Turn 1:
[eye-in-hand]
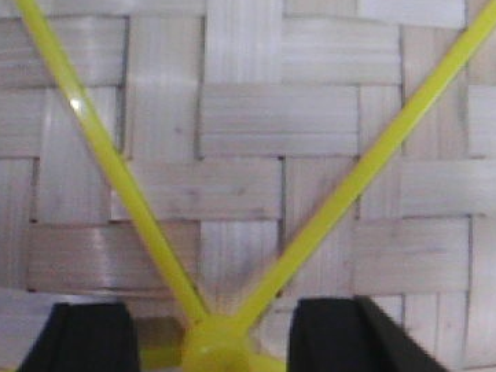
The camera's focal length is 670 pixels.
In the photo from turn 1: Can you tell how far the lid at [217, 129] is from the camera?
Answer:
13.8 centimetres
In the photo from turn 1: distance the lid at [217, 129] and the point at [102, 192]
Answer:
2.7 centimetres
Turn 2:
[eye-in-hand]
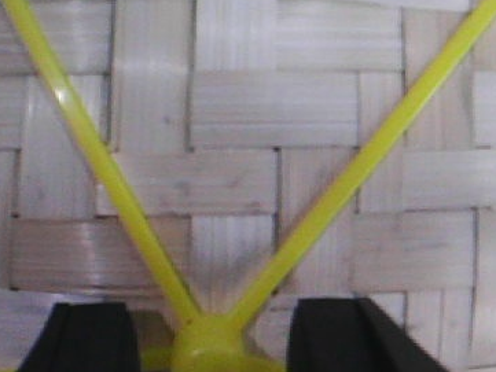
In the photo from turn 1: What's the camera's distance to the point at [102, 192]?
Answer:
13.8 centimetres
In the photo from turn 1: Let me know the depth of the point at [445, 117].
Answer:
14.7 centimetres
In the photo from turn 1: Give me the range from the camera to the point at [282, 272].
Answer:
14.3 centimetres
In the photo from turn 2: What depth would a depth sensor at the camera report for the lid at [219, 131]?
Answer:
13.0 centimetres
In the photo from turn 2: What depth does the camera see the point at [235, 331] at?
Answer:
13.2 centimetres
